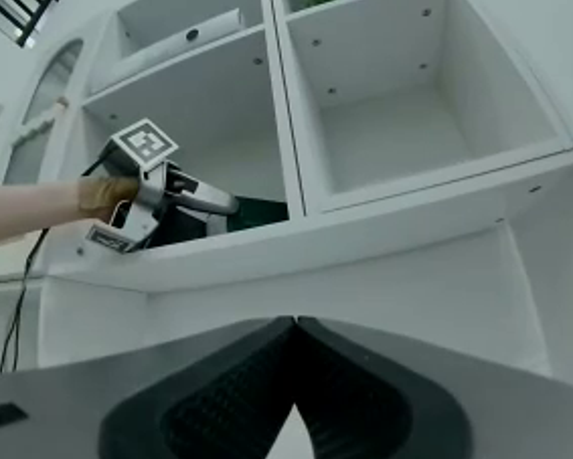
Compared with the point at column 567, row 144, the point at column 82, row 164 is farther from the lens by 26.3 cm.
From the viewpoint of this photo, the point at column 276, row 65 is 36.0 cm away.
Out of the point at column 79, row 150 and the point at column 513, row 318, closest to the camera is the point at column 513, row 318.
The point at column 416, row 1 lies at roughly 34.9 cm from the camera.
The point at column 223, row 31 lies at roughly 41.2 cm from the camera.
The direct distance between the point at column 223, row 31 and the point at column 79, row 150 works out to 33.4 cm.
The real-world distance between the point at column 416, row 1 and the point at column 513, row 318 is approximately 50.5 cm.
